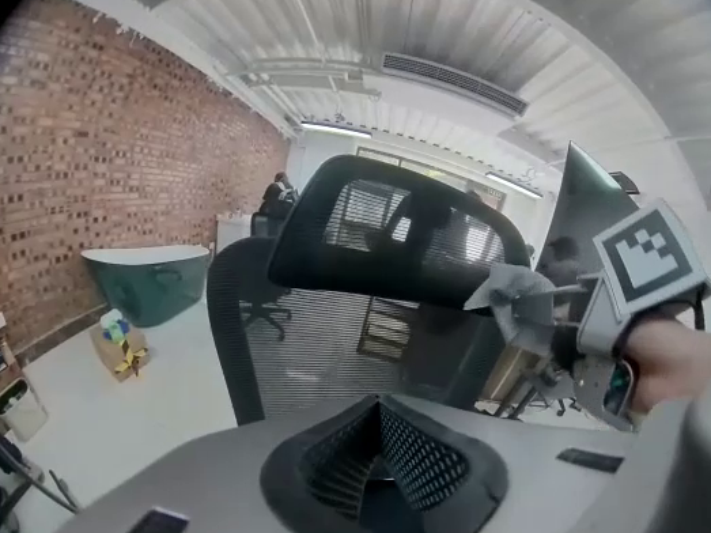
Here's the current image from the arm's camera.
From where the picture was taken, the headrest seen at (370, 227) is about 21.1 cm away.
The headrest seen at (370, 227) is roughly 14.8 cm across.
